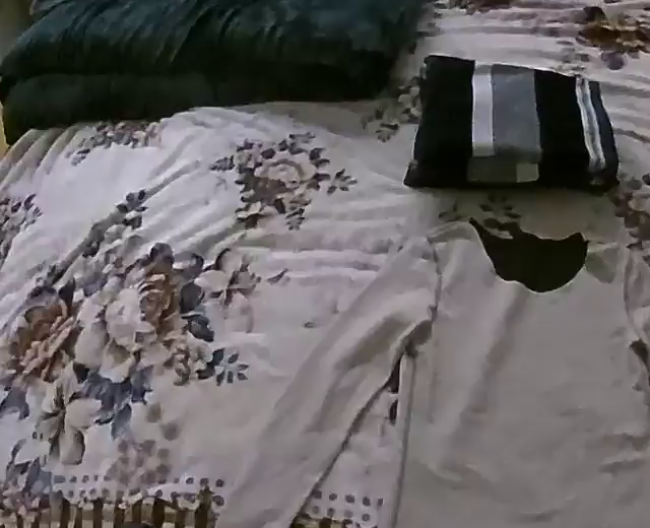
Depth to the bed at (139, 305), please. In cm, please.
86.5
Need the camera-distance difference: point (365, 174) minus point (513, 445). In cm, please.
28.6
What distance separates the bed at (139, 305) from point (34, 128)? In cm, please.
62.2
